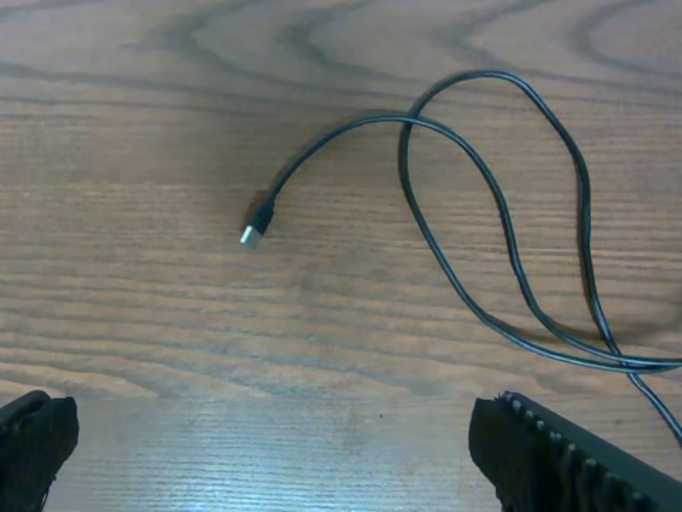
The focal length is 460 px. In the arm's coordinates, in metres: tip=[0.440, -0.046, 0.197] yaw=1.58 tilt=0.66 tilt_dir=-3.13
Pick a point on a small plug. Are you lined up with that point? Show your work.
Small plug: at (255, 229)
Where the gripper would land if lowered vertically: (274, 374)
Gap right in the picture ≈ -0.014 m
Gap up in the picture ≈ 0.095 m
Picture right, in the arm's axes = (cos(yaw), sin(yaw)) = (cos(1.58), sin(1.58)) = (-0.009, 1.000)
Picture up, in the arm's axes = (-sin(yaw), cos(yaw)) = (-1.000, -0.009)
Move = gap right · picture right + gap up · picture up = -0.014 · (-0.009, 1.000) + 0.095 · (-1.000, -0.009) = (-0.095, -0.015) m
Target = tip + move = (0.440, -0.046) + (-0.095, -0.015) = (0.345, -0.061) m
Length of the move = √((-0.095)² + (-0.015)²) = 0.096 m
Lined up (within 0.02 m)? 0.096 ≥ 0.02, so no
